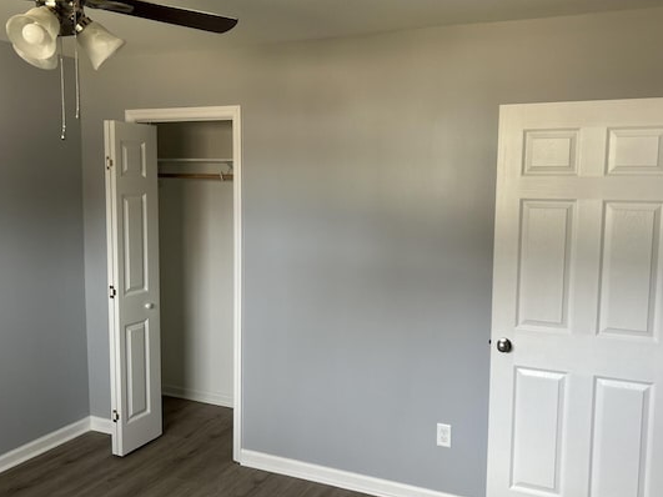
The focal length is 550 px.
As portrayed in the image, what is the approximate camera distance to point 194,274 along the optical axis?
4.42 meters

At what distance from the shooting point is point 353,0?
7.83 ft

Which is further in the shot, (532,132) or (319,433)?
(319,433)

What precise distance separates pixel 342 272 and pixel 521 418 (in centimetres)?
118

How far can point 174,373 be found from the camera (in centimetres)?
462

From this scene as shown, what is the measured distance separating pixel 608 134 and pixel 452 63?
84 cm

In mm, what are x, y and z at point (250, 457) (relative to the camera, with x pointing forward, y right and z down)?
(3470, -501, 1295)

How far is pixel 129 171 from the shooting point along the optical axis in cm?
345

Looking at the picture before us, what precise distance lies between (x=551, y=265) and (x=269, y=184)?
5.33 feet

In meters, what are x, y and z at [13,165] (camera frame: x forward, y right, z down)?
(3.33, -1.89, -0.49)

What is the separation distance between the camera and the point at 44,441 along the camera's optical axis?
3646 mm

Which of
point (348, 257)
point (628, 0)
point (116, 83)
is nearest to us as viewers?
point (628, 0)

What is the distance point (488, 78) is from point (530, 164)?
1.67 ft

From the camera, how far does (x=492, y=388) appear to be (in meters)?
2.69

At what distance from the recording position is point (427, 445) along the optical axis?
2.99 meters

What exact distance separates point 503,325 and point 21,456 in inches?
119

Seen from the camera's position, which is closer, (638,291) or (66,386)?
(638,291)

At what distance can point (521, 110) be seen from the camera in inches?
98.2

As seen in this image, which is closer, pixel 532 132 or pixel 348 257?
pixel 532 132

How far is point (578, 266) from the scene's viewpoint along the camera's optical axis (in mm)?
2473

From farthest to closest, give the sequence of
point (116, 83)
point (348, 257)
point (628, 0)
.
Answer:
point (116, 83)
point (348, 257)
point (628, 0)

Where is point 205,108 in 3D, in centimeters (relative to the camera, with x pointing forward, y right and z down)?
(338, -77, -86)

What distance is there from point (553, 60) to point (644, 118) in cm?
51
